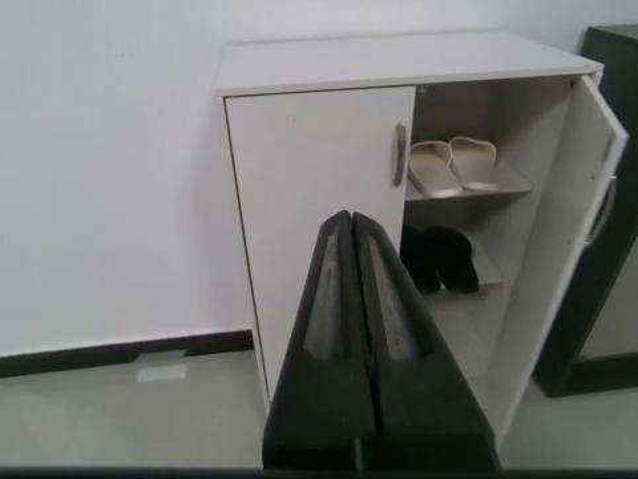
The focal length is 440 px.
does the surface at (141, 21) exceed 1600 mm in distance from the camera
no

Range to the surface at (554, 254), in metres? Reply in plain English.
The z-distance from the camera to the surface at (554, 254) is 0.631 m.

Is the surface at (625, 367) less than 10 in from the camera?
no

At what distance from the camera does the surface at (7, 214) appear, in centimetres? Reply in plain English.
The distance between the lens and the surface at (7, 214) is 78.2 cm.

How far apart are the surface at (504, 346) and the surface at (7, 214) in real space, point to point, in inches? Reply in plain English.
Measured in 3D, the distance from the surface at (504, 346) to the surface at (7, 214) is 37.2 in.

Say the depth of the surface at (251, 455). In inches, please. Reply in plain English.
In this image, the depth of the surface at (251, 455) is roughly 33.1 in.

